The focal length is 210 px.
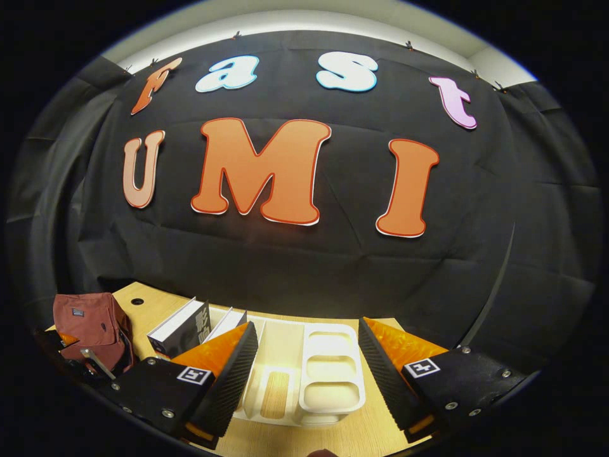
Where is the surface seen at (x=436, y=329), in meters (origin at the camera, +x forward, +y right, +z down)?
(0.585, 0.538, 0.452)

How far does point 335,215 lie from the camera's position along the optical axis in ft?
1.560

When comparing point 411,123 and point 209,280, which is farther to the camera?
point 209,280

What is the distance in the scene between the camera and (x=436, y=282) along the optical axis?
54.1 centimetres

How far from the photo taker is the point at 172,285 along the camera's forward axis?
0.603 metres

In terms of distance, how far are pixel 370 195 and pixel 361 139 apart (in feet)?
0.510

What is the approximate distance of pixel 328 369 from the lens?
23.1 cm

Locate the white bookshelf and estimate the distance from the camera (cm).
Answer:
(330,374), 22.0 cm

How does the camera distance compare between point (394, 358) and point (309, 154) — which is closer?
point (394, 358)

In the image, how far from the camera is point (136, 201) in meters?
0.501

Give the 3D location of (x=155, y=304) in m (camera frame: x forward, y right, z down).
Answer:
(0.536, -0.545, 0.310)

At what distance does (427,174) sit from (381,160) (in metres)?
0.137

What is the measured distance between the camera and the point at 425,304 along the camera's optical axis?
570mm

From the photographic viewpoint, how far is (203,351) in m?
0.086

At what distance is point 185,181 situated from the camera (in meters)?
0.474

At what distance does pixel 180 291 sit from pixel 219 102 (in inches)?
28.92

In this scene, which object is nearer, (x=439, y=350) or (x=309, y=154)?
(x=439, y=350)

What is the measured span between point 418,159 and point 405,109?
173mm
